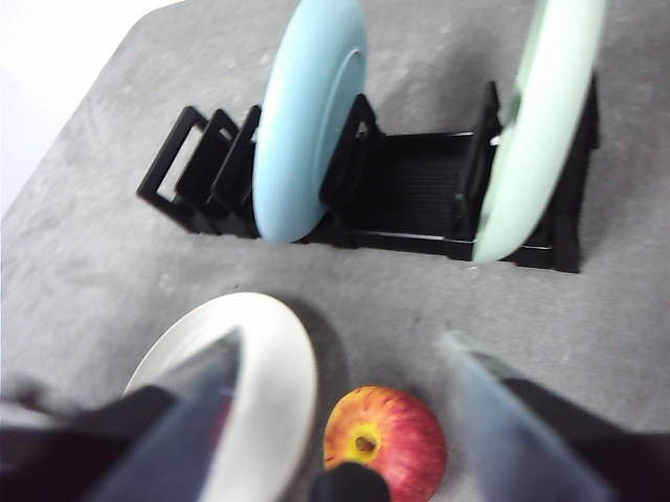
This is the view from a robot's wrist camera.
Is the left half of the image free of the part of the pale green plate at <535, 126>?
=> yes
To centre the pale green plate at <535, 126>, which direction would be productive to pan, right or left?
=> right
